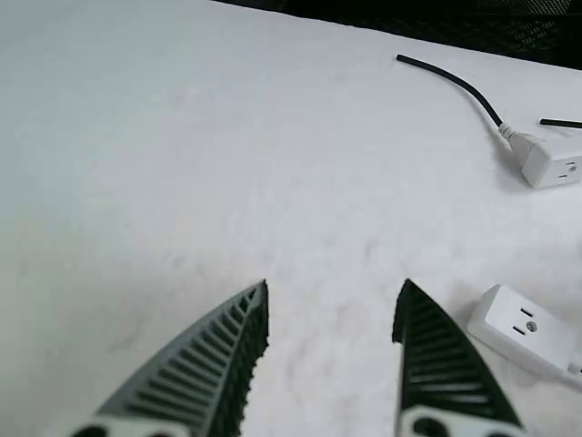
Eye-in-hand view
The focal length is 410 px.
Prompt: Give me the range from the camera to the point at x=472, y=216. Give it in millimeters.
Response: ~257 millimeters.

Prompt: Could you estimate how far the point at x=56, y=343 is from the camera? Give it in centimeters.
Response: ~20.6 centimeters.

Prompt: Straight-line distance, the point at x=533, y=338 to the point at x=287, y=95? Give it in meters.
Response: ~0.216 meters.

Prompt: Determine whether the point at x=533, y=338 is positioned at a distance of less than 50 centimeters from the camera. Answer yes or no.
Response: Yes.

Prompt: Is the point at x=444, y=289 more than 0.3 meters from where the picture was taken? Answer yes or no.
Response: No.

